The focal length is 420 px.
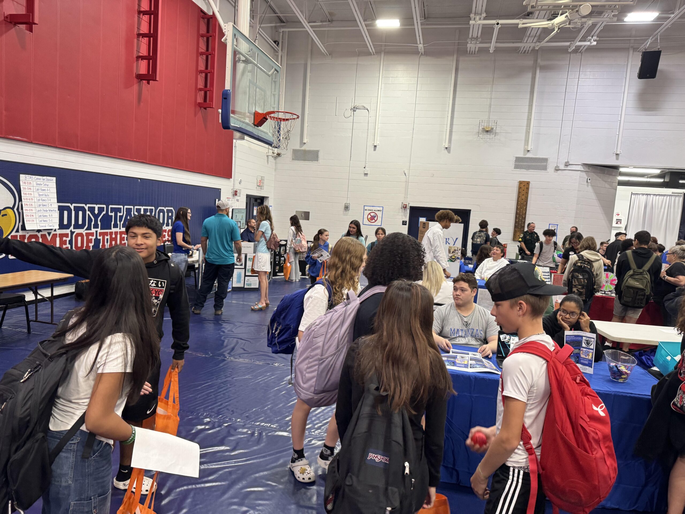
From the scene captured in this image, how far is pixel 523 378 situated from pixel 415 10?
32.8 feet

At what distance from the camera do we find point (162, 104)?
767cm

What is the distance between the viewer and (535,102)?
11.1 meters

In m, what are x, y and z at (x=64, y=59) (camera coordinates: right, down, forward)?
(-3.73, -2.65, 5.59)

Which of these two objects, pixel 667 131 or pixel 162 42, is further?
pixel 667 131

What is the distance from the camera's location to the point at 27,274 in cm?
489

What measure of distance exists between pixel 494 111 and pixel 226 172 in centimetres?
732

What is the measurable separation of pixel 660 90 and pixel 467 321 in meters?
11.2

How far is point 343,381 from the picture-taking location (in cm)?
158

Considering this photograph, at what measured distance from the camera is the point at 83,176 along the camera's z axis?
614cm

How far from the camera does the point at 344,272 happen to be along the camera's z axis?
2.57 meters

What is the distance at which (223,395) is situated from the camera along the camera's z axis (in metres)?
3.53

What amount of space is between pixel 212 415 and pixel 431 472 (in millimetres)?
2105

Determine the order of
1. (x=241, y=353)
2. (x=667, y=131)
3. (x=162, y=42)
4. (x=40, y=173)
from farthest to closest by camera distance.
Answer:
(x=667, y=131)
(x=162, y=42)
(x=40, y=173)
(x=241, y=353)

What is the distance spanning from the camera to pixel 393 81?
11828 mm

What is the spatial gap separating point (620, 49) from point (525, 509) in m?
12.8

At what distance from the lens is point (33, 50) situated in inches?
202

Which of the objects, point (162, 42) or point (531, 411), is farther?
point (162, 42)

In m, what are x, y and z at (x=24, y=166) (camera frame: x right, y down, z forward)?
(-4.00, -1.14, 5.25)

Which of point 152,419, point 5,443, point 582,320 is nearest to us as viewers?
point 5,443

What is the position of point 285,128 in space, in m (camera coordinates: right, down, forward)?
(-1.68, -3.78, 12.25)

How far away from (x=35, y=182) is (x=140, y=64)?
2869 millimetres

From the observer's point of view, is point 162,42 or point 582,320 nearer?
point 582,320
